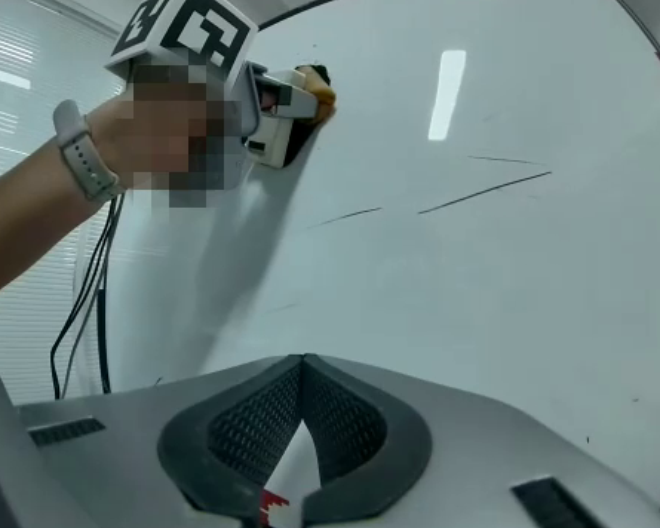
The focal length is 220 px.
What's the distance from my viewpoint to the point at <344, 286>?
Roughly 8.5 in
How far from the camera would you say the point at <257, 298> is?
Roughly 10.0 in
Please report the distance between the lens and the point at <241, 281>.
Roughly 10.4 in
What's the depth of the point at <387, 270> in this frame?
Roughly 8.0 in
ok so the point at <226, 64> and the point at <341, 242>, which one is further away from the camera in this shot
The point at <341, 242>
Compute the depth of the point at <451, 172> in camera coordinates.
Roughly 7.2 in
